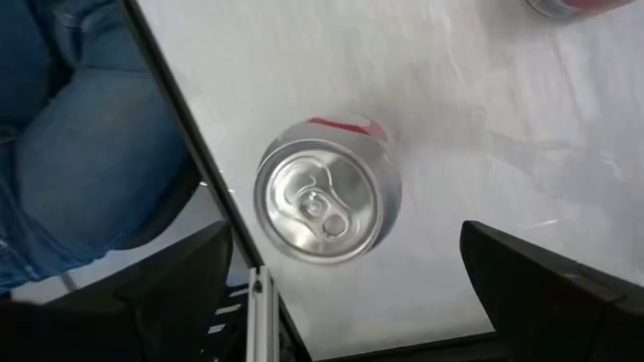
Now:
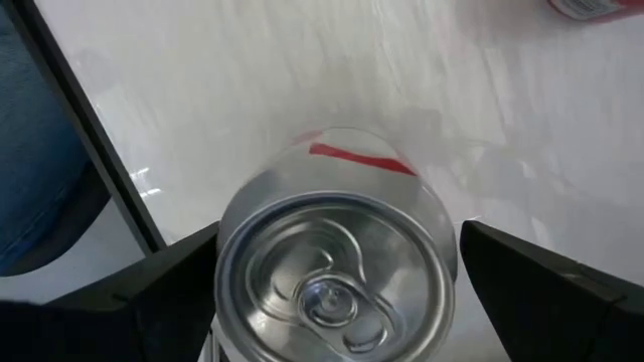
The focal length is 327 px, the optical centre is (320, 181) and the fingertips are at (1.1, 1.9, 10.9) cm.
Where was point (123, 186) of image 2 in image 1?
[214, 177]
